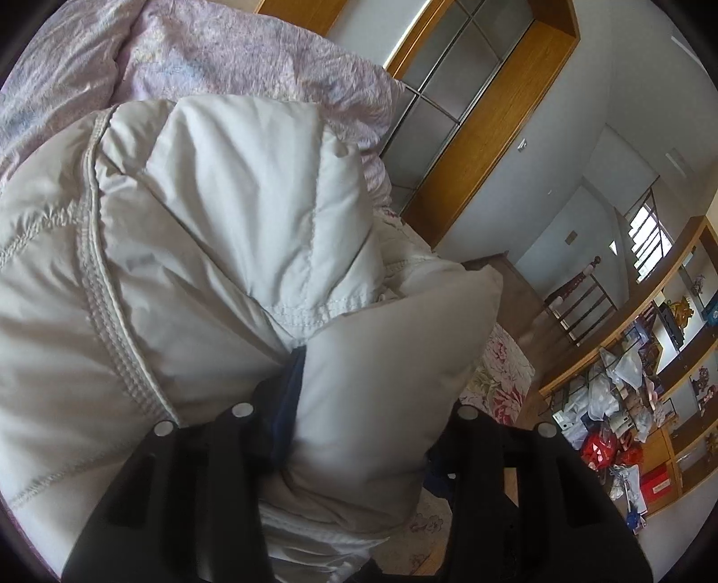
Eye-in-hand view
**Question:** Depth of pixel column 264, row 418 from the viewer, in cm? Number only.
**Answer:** 7.4

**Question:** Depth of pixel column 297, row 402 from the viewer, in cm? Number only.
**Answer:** 7.8

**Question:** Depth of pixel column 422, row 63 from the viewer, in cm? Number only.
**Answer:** 85.0

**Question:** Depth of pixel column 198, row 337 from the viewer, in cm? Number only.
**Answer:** 9.4

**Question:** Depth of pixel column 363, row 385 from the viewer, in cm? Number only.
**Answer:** 7.2

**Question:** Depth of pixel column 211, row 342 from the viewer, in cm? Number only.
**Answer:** 9.6

